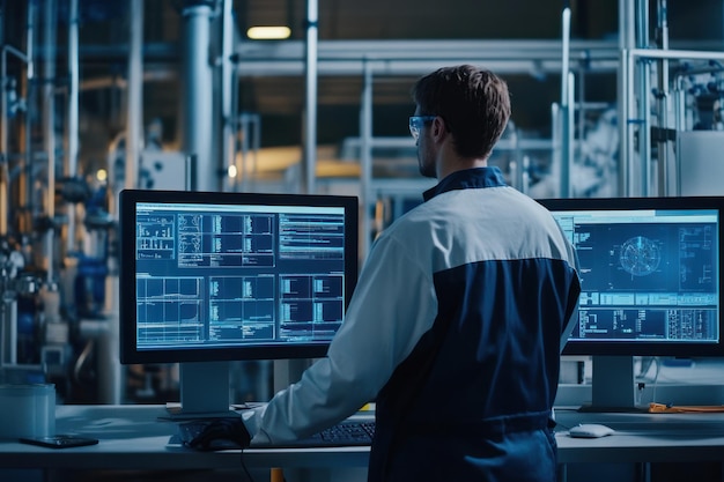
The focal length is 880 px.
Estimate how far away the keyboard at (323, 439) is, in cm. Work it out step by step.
Endpoints: (252, 446), (372, 442)
Actual span: about 19.9 cm
Span in the image = sqrt((372 - 252)^2 + (446 - 442)^2) = 120 px
Distance from the camera = focal length * actual span / span in the image = 880 * 19.9 / 120 = 145.9 cm
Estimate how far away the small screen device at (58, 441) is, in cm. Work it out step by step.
Endpoints: (20, 441), (98, 441)
Actual span: about 13.0 cm
Span in the image = 98 - 20 = 78 px
Distance from the camera = focal length * actual span / span in the image = 880 * 13.0 / 78 = 146.7 cm
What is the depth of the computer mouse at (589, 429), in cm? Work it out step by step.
Endpoints: (569, 430), (614, 431)
Actual span: about 8.0 cm
Span in the image = sqrt((614 - 569)^2 + (431 - 430)^2) = 45 px
Distance from the camera = focal length * actual span / span in the image = 880 * 8.0 / 45 = 156.4 cm
